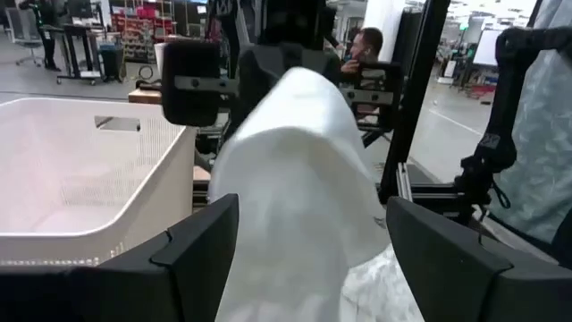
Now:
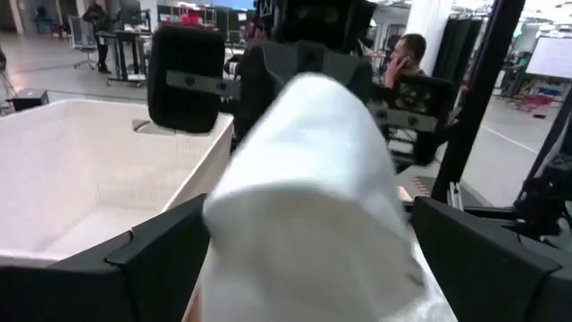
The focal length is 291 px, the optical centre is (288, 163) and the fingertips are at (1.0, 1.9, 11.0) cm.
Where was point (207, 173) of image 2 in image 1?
[170, 166]
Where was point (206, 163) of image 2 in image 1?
[169, 158]
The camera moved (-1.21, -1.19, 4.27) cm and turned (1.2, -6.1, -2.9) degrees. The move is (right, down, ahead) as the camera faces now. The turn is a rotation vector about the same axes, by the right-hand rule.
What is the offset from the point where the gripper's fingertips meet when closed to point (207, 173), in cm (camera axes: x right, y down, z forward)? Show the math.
Match in image 1: (170, 166)
Lens distortion: small
With the camera's turn undone = (170, 166) rotated by (-1.2, 6.1, 2.9) degrees = (205, 167)
Parallax in y = 167 - 173 = -6 px, too small to triangulate
Estimated depth: about 35.5 cm
Right of the camera = (x - centre x) * depth / focal length = (207 - 288) * 35.5 / 291 = -9.9 cm
Down from the camera = (y - centre y) * depth / focal length = (173 - 163) * 35.5 / 291 = 1.2 cm
Offset = (right, down, depth) - fingertips = (-9.9, 1.2, 35.5) - (1.0, 1.9, 11.0) = (-10.9, -0.7, 24.5) cm
Between the fingers? no
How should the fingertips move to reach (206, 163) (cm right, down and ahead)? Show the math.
Match in image 1: (169, 158)
Lens distortion: small
With the camera's turn undone = (169, 158) rotated by (-1.2, 6.1, 2.9) degrees = (204, 159)
Parallax in y = 159 - 163 = -4 px, too small to triangulate
Estimated depth: about 34.4 cm
Right of the camera = (x - centre x) * depth / focal length = (206 - 288) * 34.4 / 291 = -9.7 cm
Down from the camera = (y - centre y) * depth / focal length = (163 - 163) * 34.4 / 291 = 0.0 cm
Offset = (right, down, depth) - fingertips = (-9.7, 0.0, 34.4) - (1.0, 1.9, 11.0) = (-10.7, -1.9, 23.4) cm
Between the fingers? no
